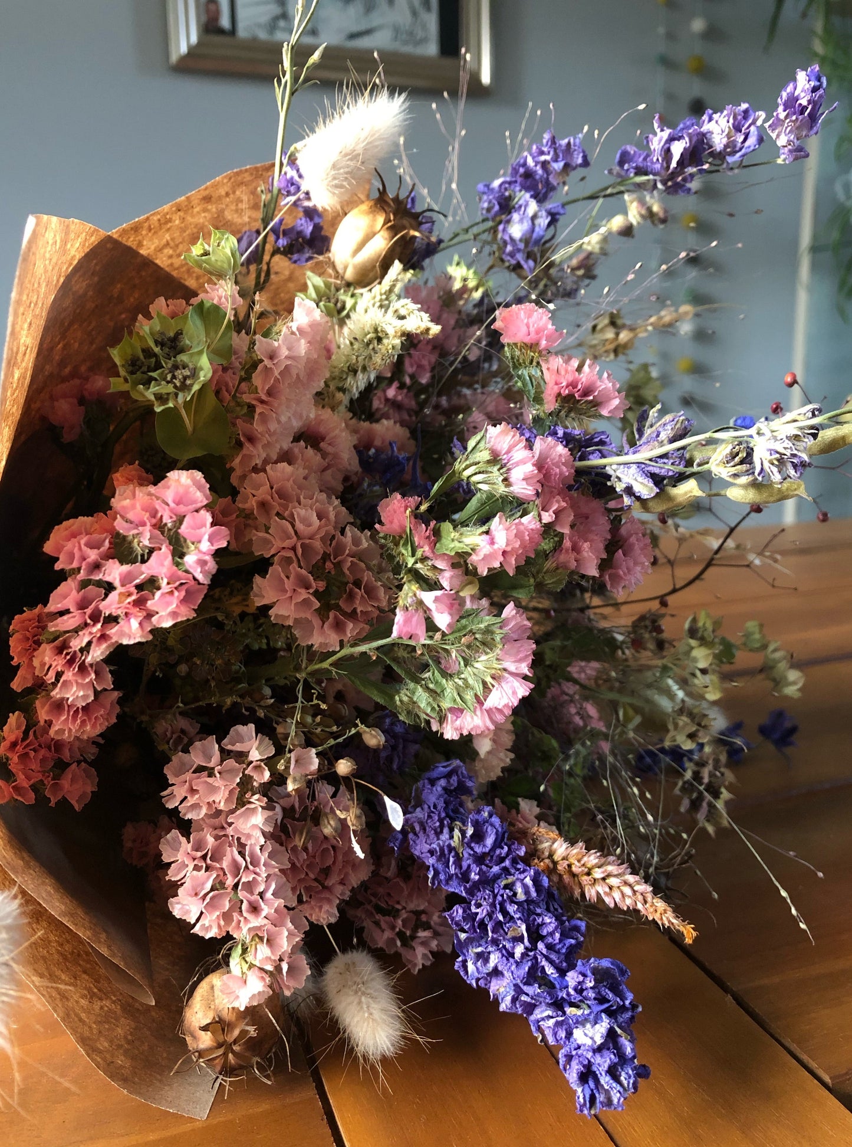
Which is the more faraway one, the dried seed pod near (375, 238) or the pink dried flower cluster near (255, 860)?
the dried seed pod
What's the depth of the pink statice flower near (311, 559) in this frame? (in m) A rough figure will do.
0.26 m
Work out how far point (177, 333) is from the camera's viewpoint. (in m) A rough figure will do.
0.25 m
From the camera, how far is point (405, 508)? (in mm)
255 mm
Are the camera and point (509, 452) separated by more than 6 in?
yep
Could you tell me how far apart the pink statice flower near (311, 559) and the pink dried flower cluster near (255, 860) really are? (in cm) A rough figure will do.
7 cm
